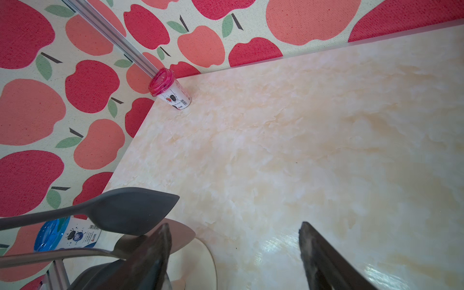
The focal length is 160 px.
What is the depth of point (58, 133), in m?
0.536
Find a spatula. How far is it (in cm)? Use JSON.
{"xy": [126, 210], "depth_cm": 18.2}
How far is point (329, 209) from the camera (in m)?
0.234
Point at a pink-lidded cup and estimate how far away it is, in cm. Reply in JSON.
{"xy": [165, 87], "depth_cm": 47.0}
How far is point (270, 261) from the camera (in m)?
0.243
